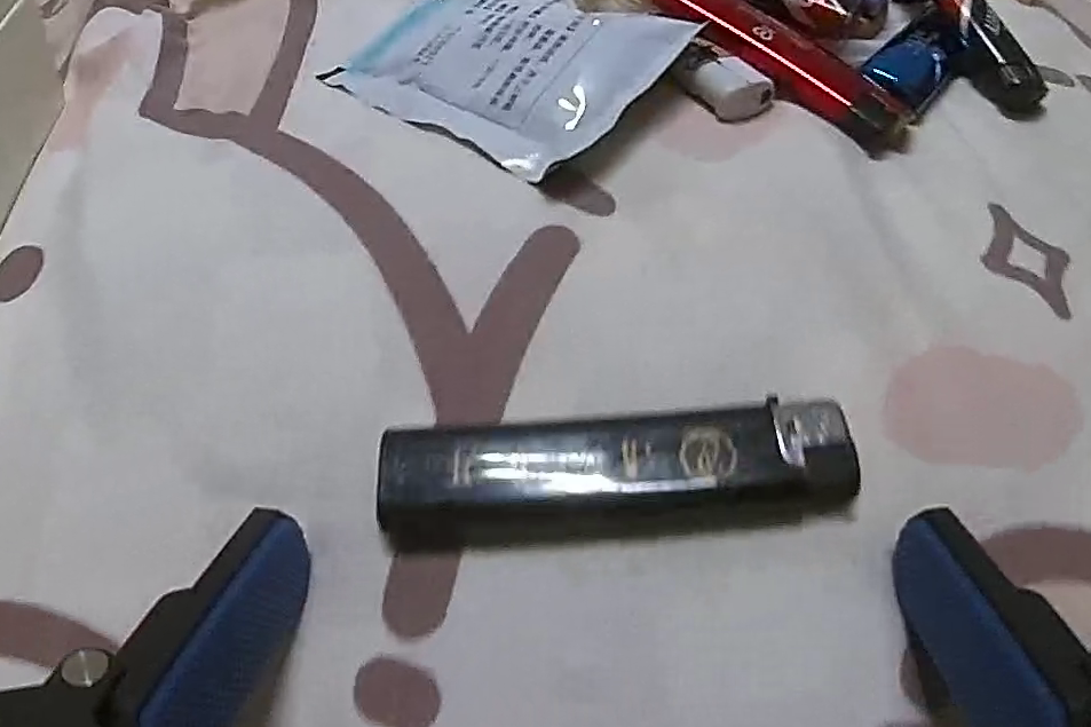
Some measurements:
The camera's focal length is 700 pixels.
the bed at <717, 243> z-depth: 14.9 cm
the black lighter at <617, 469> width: 1.8 cm
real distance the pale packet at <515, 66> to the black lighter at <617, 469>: 11.7 cm
